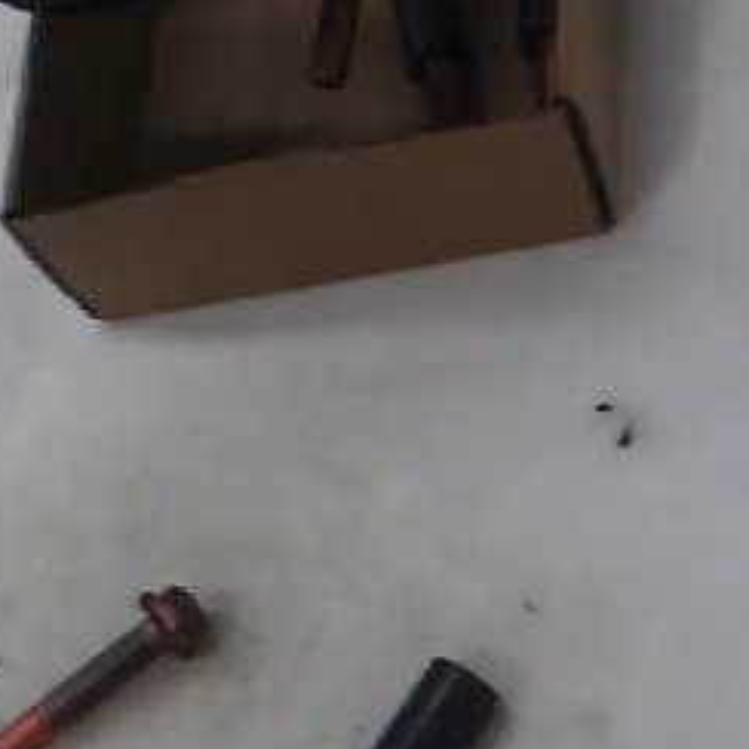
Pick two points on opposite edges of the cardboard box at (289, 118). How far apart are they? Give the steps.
Actual size ≈ 15.5 cm
Edges: (11, 168), (615, 61)
Size in pixels = √((615 − 11)² + (168 − 61)²) = 613 px
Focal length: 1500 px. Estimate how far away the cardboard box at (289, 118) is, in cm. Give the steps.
Depth = focal length × actual size ÷ size in pixels = 1500 × 15.5 ÷ 613 = 37.9 cm
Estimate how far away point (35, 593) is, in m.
0.390
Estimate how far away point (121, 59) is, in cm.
43.2
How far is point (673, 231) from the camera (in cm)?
36.5
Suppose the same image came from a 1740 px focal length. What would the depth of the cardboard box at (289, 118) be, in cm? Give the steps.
Depth = focal length × actual size ÷ size in pixels = 1740 × 15.5 ÷ 613 = 44.0 cm
